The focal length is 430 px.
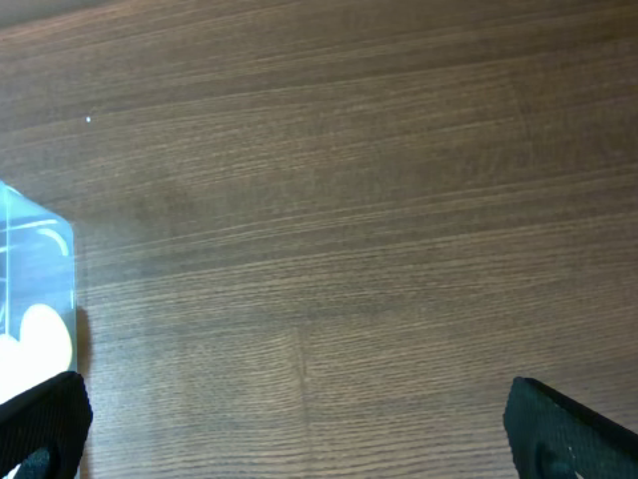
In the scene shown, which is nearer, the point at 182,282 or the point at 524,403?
the point at 524,403

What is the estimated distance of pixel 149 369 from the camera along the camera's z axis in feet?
0.858

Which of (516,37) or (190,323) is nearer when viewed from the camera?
(190,323)

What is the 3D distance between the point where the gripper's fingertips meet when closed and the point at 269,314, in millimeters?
173

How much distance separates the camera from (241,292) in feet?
0.884

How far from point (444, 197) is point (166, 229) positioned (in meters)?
0.182

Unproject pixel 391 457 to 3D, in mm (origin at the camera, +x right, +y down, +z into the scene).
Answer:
(40, 121, 242)

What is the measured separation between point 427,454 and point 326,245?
132 millimetres

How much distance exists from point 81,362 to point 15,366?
0.041 m

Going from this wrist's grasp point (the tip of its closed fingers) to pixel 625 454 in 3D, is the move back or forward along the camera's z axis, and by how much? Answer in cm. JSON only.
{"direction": "back", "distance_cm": 3.0}

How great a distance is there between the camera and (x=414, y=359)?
25.3 centimetres

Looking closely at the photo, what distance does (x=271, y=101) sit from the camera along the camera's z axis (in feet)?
0.987

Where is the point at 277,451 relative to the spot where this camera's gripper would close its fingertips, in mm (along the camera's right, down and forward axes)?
(-19, 87, 151)

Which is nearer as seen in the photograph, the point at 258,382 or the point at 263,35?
the point at 258,382

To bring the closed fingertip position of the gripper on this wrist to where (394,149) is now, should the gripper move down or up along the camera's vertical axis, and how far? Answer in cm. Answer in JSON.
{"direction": "up", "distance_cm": 9.3}

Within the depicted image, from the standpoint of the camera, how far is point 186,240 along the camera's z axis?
0.920ft

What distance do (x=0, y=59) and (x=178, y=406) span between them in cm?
30.5

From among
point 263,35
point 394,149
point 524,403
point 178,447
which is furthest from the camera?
point 263,35

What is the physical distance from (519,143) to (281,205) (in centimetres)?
15.8

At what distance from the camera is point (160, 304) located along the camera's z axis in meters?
0.271

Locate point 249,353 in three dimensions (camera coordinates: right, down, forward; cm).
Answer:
(-4.3, 6.9, 26.0)

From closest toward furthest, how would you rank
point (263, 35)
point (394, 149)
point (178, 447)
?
point (178, 447) < point (394, 149) < point (263, 35)

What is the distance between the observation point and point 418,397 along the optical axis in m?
0.248

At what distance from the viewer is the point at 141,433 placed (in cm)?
25.3

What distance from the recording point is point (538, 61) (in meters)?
0.294

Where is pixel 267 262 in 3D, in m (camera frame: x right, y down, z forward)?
(-0.033, 0.015, 0.273)

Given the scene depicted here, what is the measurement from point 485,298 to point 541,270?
0.122 feet
